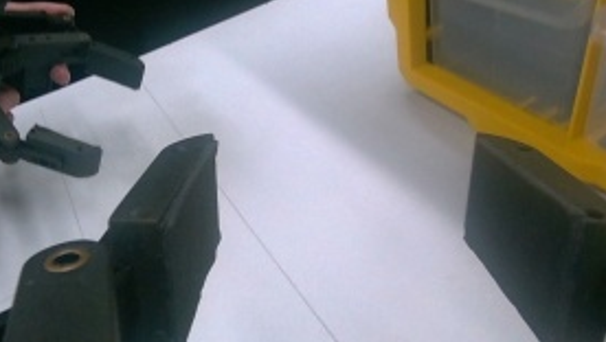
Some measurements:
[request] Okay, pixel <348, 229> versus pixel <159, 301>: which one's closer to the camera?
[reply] Pixel <159, 301>
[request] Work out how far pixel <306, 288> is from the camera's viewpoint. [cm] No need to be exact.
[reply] 26 cm
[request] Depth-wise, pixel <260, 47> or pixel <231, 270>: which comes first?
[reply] Pixel <231, 270>
